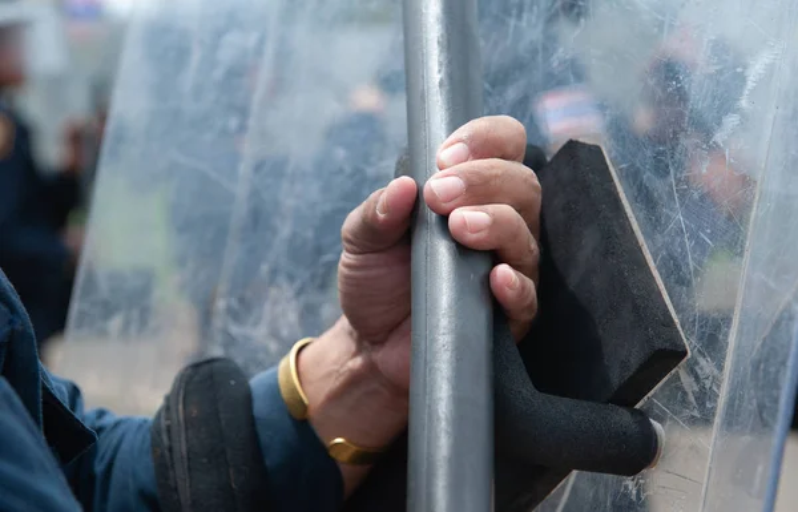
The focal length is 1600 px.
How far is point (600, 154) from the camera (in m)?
0.638
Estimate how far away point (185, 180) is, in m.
0.879
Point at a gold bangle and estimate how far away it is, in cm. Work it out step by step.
Pixel: (301, 410)
Opposite edges: (279, 362), (359, 464)
Size in the image = sqrt((359 - 279)^2 + (464 - 362)^2) = 130 px
Actual size: about 6.2 cm
Distance from the camera = focal length * actual size / size in the image = 1600 * 6.2 / 130 = 76.3 cm
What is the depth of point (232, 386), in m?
0.736
